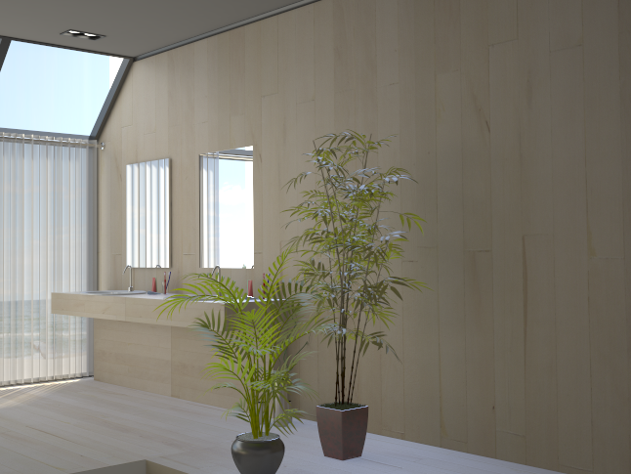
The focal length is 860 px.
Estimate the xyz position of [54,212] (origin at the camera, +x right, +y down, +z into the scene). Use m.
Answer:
(-2.24, -0.21, 7.32)

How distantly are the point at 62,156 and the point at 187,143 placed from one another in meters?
1.35

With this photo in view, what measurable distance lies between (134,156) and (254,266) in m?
1.84

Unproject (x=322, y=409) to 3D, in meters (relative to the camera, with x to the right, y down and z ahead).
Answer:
(0.04, 0.92, 4.62)

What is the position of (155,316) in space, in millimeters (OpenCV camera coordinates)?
(-1117, 552, 6017)

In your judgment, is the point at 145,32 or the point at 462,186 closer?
the point at 462,186

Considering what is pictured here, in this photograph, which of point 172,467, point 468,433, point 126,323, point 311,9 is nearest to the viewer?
point 172,467

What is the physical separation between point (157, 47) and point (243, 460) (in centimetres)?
396

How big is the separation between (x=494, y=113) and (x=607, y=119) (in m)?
0.64

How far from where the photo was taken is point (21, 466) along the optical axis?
443cm

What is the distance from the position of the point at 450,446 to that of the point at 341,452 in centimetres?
66

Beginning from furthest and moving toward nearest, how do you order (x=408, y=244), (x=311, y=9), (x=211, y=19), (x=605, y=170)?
(x=211, y=19), (x=311, y=9), (x=408, y=244), (x=605, y=170)

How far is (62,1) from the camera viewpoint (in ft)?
18.4

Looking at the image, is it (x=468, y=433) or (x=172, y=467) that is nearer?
(x=172, y=467)

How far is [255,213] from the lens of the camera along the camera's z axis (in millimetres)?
6057

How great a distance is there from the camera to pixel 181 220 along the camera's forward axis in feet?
22.1

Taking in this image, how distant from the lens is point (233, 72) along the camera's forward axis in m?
6.25

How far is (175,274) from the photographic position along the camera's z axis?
6.79 meters

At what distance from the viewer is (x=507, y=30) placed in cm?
454

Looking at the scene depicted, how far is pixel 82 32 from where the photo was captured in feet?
20.9

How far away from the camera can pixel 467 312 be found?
472 centimetres

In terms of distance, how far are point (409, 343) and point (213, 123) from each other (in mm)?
2415

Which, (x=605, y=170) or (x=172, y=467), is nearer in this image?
(x=605, y=170)
